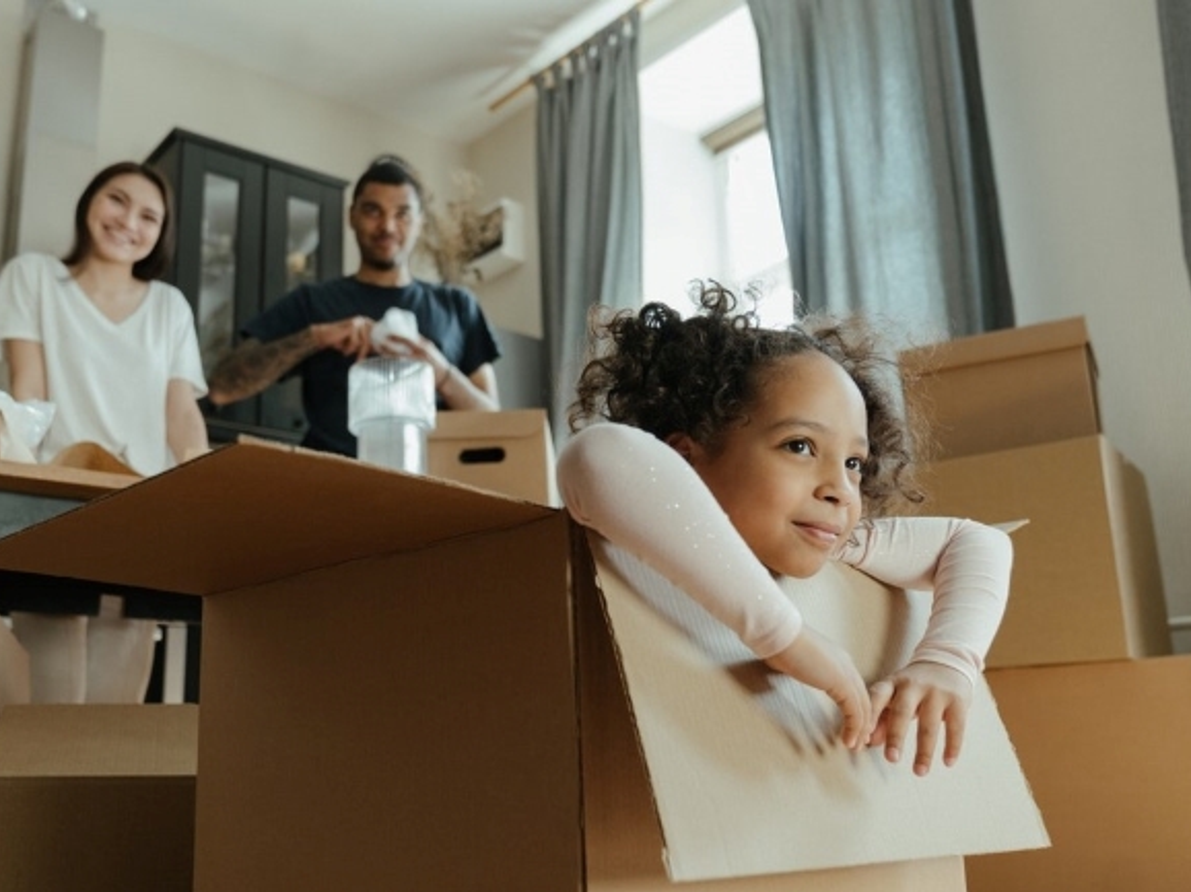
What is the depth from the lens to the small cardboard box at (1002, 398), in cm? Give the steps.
Edge pixels: (910, 408), (1098, 373)
True size across the line of sight ≈ 28.2 cm
Size in pixels = √((1098 − 910)² + (408 − 373)²) = 191 px
Focal length ≈ 1230 px
Distance from the camera = focal length × true size / size in pixels = 1230 × 28.2 / 191 = 181.6 cm
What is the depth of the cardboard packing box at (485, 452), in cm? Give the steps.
Edge pixels: (427, 458), (556, 458)
True size across the line of sight ≈ 19.6 cm
Size in pixels = 556 − 427 = 129 px
Distance from the camera = focal length × true size / size in pixels = 1230 × 19.6 / 129 = 186.9 cm
